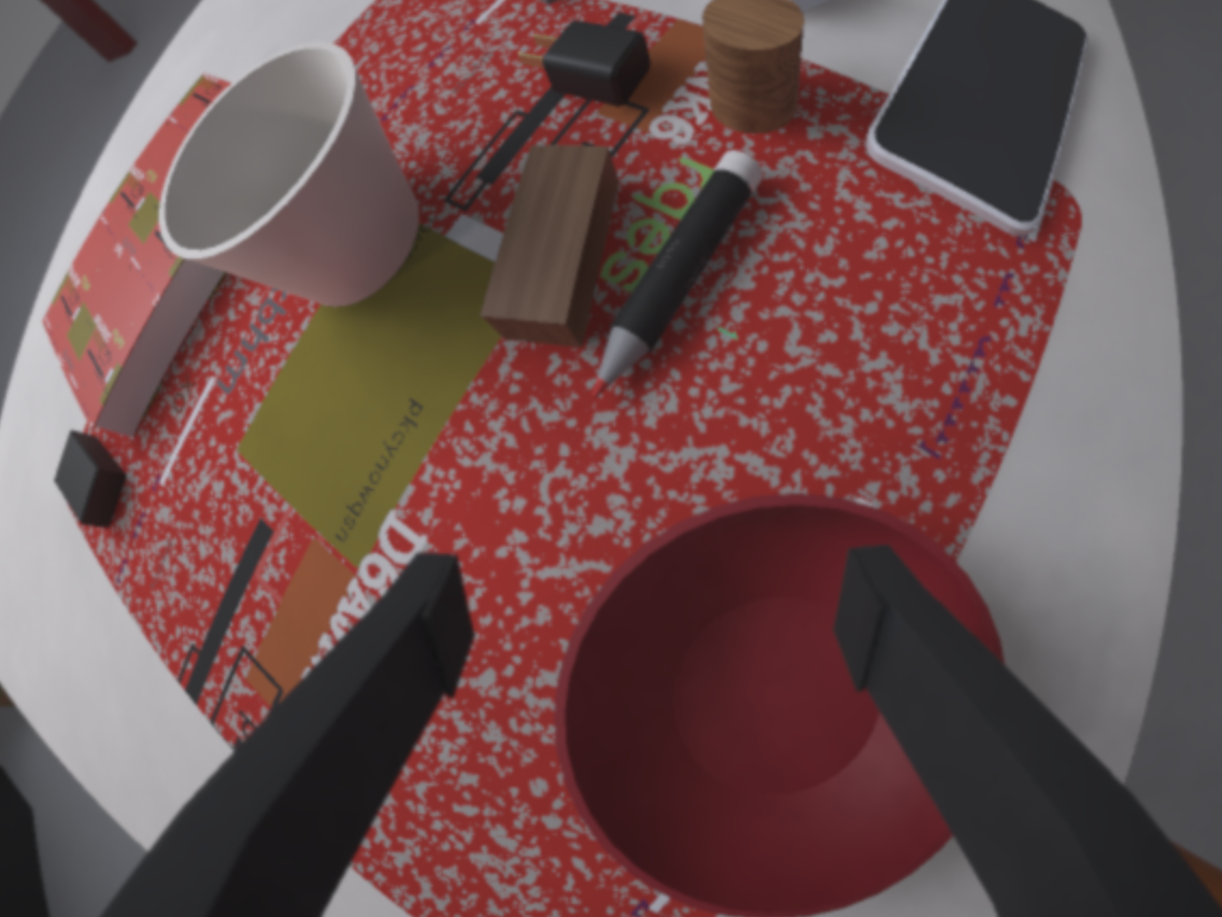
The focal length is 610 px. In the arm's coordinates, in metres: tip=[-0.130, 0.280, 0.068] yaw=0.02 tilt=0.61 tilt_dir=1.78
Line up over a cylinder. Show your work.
Cylinder: at (754, 59)
Spot straight below the gripper: (677, 586)
Error right in the picture ≈ 0.034 m
Error up in the picture ≈ 0.166 m
Picture right, in the arm's axes = (cos(yaw), sin(yaw)) = (cos(0.02), sin(0.02)) = (1.000, 0.020)
Picture up, in the arm's axes = (-sin(yaw), cos(yaw)) = (-0.020, 1.000)
Move = error right · picture right + error up · picture up = 0.034 · (1.000, 0.020) + 0.166 · (-0.020, 1.000) = (0.031, 0.167) m
Goal = tip + move = (-0.130, 0.280) + (0.031, 0.167) = (-0.099, 0.447) m
Distance to move = √(0.031² + 0.167²) = 0.170 m
Lined up before moving (within 0.02 m)? 0.170 ≥ 0.02, so no
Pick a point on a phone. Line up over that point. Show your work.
Phone: at (986, 102)
Spot straight below the gripper: (677, 586)
Error right in the picture ≈ 0.135 m
Error up in the picture ≈ 0.178 m
Picture right, in the arm's axes = (cos(yaw), sin(yaw)) = (cos(0.02), sin(0.02)) = (1.000, 0.020)
Picture up, in the arm's axes = (-sin(yaw), cos(yaw)) = (-0.020, 1.000)
Move = error right · picture right + error up · picture up = 0.135 · (1.000, 0.020) + 0.178 · (-0.020, 1.000) = (0.131, 0.181) m
Goal = tip + move = (-0.130, 0.280) + (0.131, 0.181) = (0.001, 0.461) m
Distance to move = √(0.131² + 0.181²) = 0.223 m
Lined up before moving (within 0.02 m)? 0.223 ≥ 0.02, so no
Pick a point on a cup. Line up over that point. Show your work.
Cup: at (265, 153)
Spot straight below the gripper: (677, 586)
Error right in the picture ≈ -0.164 m
Error up in the picture ≈ 0.164 m
Picture right, in the arm's axes = (cos(yaw), sin(yaw)) = (cos(0.02), sin(0.02)) = (1.000, 0.020)
Picture up, in the arm's axes = (-sin(yaw), cos(yaw)) = (-0.020, 1.000)
Move = error right · picture right + error up · picture up = -0.164 · (1.000, 0.020) + 0.164 · (-0.020, 1.000) = (-0.167, 0.161) m
Goal = tip + move = (-0.130, 0.280) + (-0.167, 0.161) = (-0.297, 0.441) m
Distance to move = √((-0.167)² + 0.161²) = 0.232 m
Lined up before moving (within 0.02 m)? 0.232 ≥ 0.02, so no
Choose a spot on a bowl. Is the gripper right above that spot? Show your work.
Bowl: at (749, 713)
Spot straight below the gripper: (677, 586)
Error right in the picture ≈ 0.021 m
Error up in the picture ≈ -0.041 m
Picture right, in the arm's axes = (cos(yaw), sin(yaw)) = (cos(0.02), sin(0.02)) = (1.000, 0.020)
Picture up, in the arm's axes = (-sin(yaw), cos(yaw)) = (-0.020, 1.000)
Move = error right · picture right + error up · picture up = 0.021 · (1.000, 0.020) + (-0.041) · (-0.020, 1.000) = (0.022, -0.041) m
Goal = tip + move = (-0.130, 0.280) + (0.022, -0.041) = (-0.108, 0.239) m
Distance to move = √(0.022² + (-0.041)²) = 0.047 m
Lined up (within 0.02 m)? 0.047 ≥ 0.02, so no
